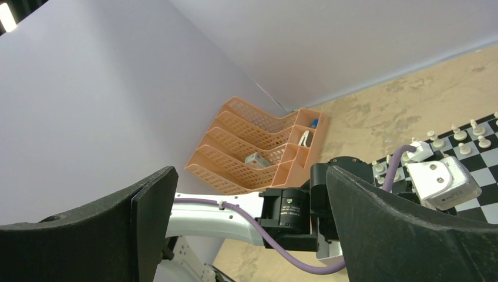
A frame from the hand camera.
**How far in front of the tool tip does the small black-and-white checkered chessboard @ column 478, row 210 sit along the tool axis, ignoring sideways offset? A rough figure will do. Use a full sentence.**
Ignoring sideways offset, the small black-and-white checkered chessboard @ column 478, row 210 is ahead of the fingertips along the gripper's axis by 0.08 m.

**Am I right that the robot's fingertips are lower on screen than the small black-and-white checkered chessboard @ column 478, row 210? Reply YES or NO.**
NO.

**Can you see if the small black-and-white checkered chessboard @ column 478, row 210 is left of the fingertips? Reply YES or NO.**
NO.

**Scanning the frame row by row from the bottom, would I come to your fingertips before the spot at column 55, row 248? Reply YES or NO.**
NO.

